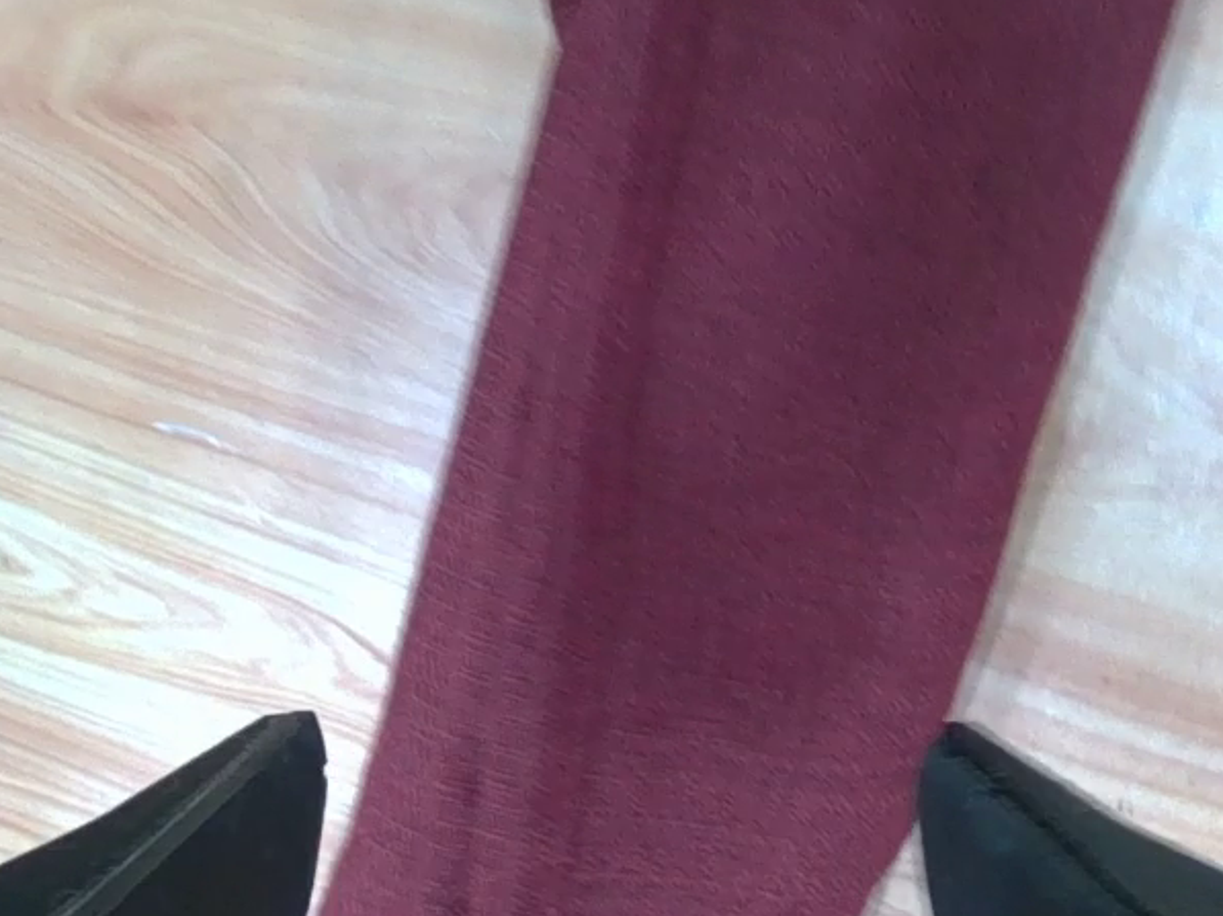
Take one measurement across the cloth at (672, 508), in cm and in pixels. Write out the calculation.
Real span ~ 9.2 cm
Edges: (455, 440), (982, 606)
Apparent span = sqrt((982 - 455)**2 + (606 - 440)**2) = 553 px
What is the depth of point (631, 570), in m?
0.224
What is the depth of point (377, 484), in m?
0.237
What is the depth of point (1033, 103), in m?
0.186
